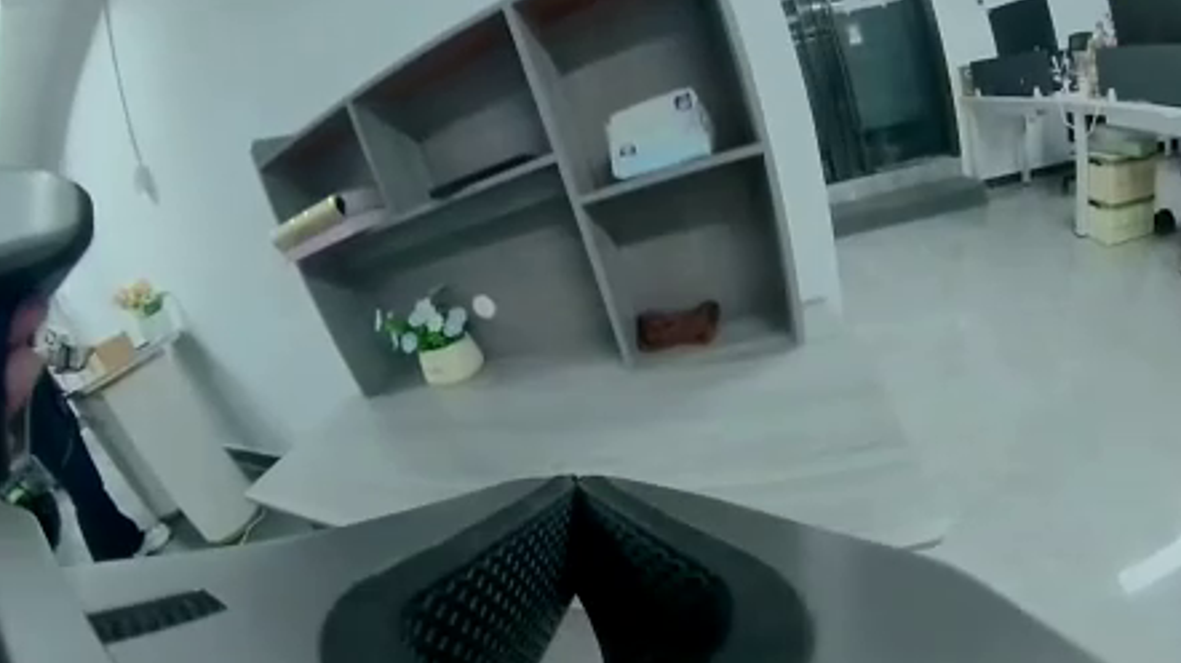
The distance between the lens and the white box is 49 cm.
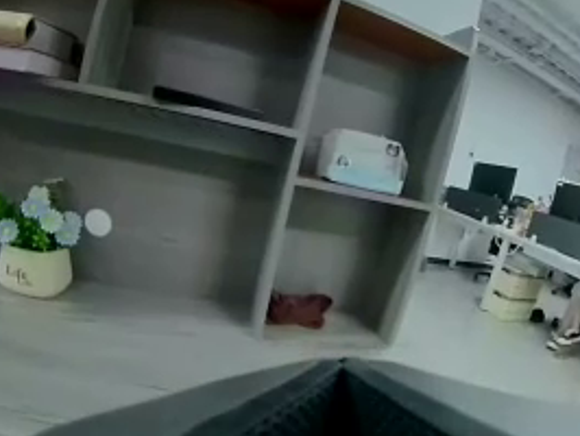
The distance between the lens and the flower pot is 39 cm.
